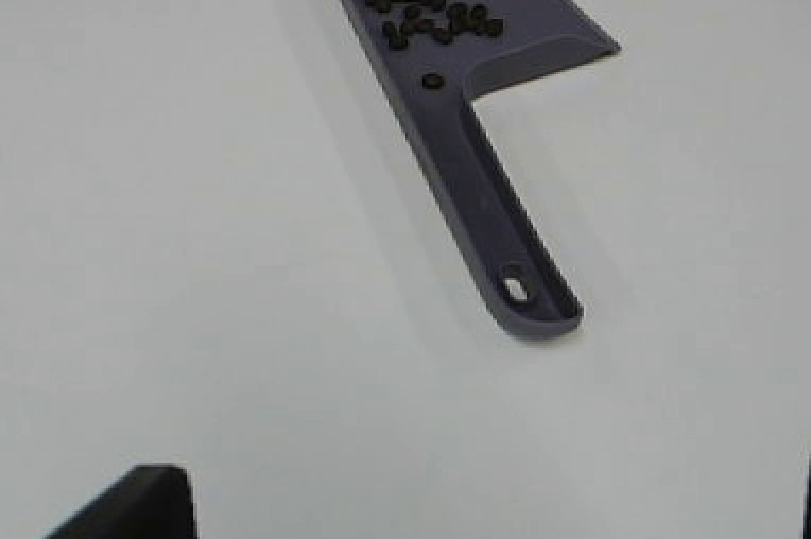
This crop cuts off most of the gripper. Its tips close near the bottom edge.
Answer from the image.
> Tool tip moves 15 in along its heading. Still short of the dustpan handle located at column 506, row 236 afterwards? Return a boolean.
false
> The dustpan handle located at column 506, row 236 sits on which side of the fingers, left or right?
right
